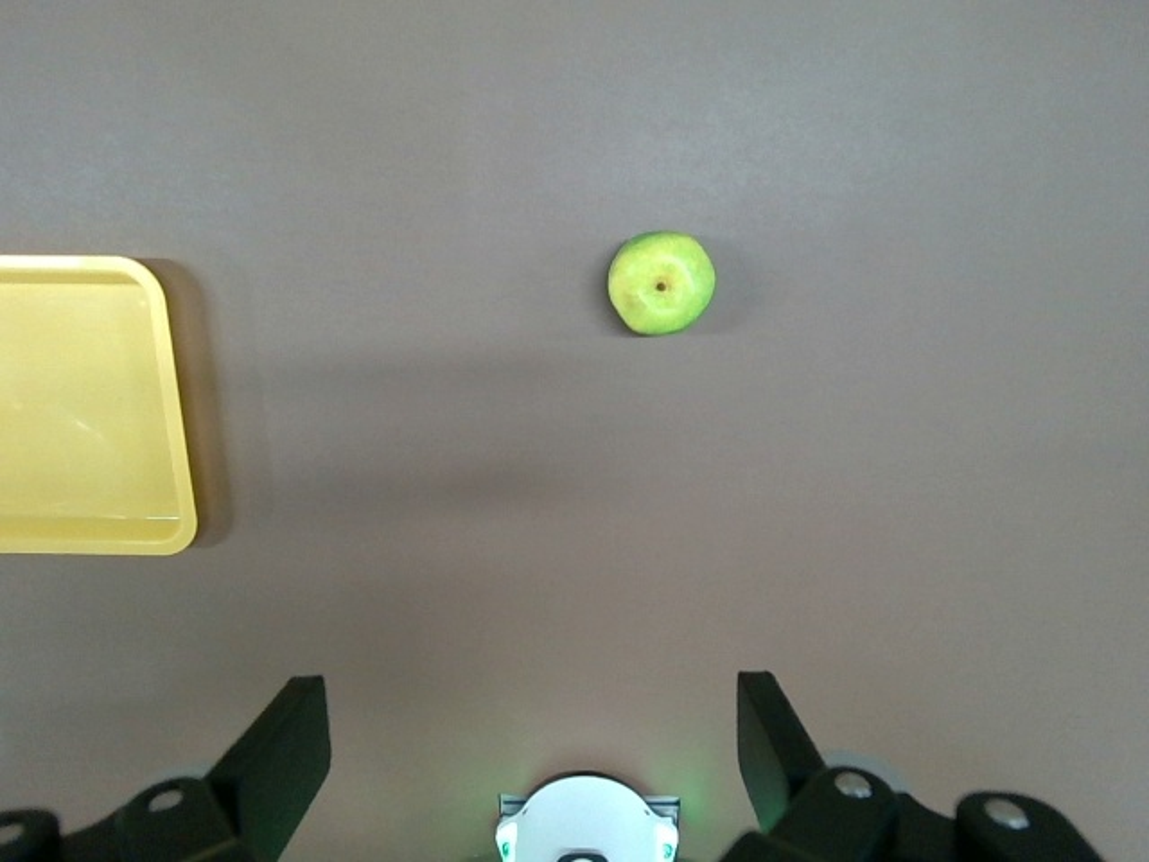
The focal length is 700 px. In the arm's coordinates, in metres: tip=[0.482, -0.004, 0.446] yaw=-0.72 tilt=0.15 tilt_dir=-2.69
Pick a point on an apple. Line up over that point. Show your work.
Apple: at (659, 279)
Going straight down, the gripper lands at: (590, 373)
Error right in the image ~ 0.053 m
Error up in the image ~ 0.081 m
Image right, in the arm's axes = (cos(yaw), sin(yaw)) = (cos(-0.72), sin(-0.72)) = (0.752, -0.659)
Image up, in the arm's axes = (-sin(yaw), cos(yaw)) = (0.659, 0.752)
Move = error right * image right + error up * image up = 0.053 * (0.752, -0.659) + 0.081 * (0.659, 0.752) = (0.093, 0.026) m
Target = tip + move = (0.482, -0.004) + (0.093, 0.026) = (0.575, 0.022) m
Length of the move = sqrt(0.093**2 + 0.026**2) = 0.097 m
Already lined up (within 0.02 m)? 0.097 >= 0.02, so no
